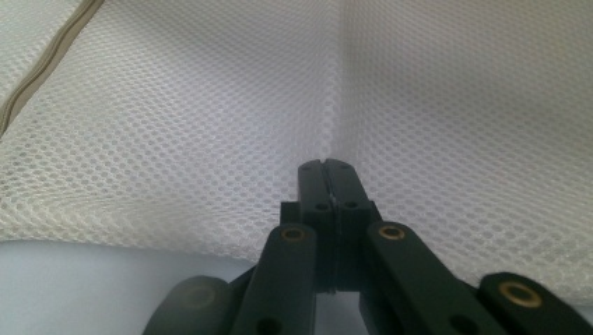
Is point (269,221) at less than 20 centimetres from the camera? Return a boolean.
true

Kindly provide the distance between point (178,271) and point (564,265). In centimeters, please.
12 centimetres

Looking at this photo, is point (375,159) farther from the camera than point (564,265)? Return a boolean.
true

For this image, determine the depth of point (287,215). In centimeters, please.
9 centimetres

